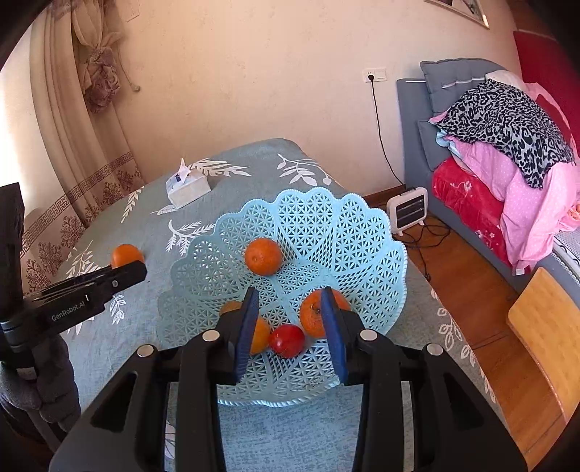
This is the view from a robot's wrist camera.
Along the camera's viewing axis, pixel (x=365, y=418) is 4.2 cm out.
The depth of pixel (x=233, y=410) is 12.8 cm.
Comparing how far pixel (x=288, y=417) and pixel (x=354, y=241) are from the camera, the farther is pixel (x=354, y=241).
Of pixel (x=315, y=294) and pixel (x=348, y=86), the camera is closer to pixel (x=315, y=294).
